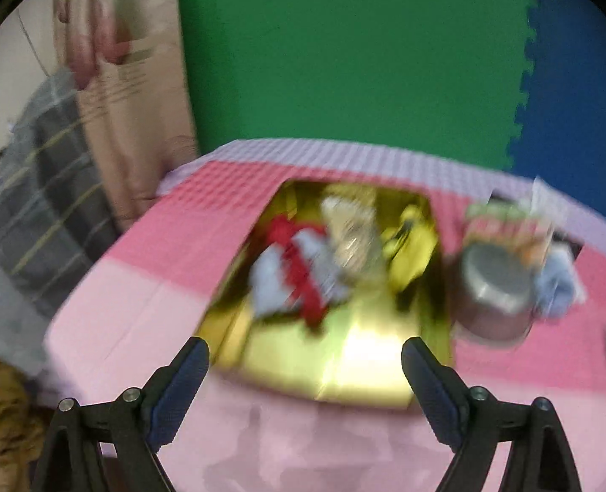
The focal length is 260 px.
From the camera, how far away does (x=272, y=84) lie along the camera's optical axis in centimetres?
48.5

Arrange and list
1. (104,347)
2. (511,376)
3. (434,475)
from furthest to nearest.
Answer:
(104,347) → (511,376) → (434,475)

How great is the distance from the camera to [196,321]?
0.734ft

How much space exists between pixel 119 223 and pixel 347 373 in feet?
1.99

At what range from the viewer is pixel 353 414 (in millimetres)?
152

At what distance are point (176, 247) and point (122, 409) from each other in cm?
27.9

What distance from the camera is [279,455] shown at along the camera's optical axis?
13.4 centimetres

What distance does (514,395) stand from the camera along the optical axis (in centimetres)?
13.5

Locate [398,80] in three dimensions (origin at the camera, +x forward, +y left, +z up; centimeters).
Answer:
(39.5, -17.5, 31.4)

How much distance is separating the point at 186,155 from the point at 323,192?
1.487ft

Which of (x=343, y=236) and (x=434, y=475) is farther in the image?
(x=343, y=236)

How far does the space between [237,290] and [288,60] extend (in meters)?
0.48

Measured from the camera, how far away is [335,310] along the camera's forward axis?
0.721 feet

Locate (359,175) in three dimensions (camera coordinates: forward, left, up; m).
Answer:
(0.401, -0.090, 0.114)

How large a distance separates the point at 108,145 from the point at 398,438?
645mm

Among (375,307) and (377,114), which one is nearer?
(375,307)

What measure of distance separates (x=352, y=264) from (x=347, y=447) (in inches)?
6.07

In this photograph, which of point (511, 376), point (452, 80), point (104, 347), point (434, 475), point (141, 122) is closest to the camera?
point (434, 475)

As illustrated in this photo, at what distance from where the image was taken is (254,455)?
0.13 metres

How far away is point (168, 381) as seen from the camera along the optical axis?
7.0 centimetres

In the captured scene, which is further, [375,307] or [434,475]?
[375,307]

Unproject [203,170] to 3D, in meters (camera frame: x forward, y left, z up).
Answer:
(0.469, 0.192, 0.149)

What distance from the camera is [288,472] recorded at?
124 mm
